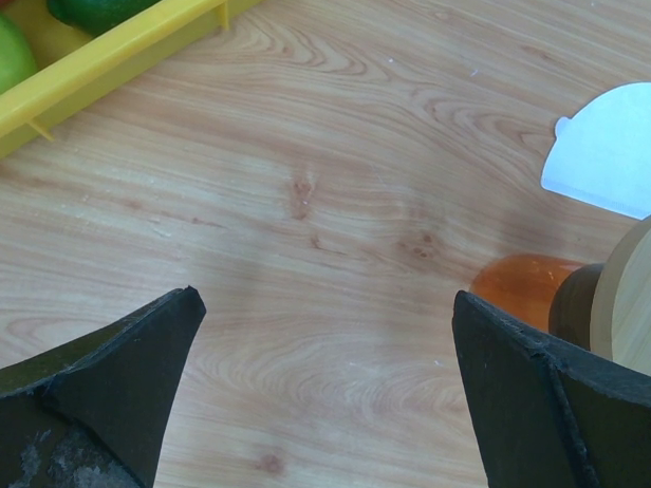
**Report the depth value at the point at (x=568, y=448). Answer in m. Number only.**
0.080

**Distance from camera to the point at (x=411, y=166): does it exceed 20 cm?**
Yep

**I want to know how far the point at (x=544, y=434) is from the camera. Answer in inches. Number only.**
3.5

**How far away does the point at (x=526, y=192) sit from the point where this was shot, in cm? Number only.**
33.3

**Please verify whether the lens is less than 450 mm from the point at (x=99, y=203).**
Yep

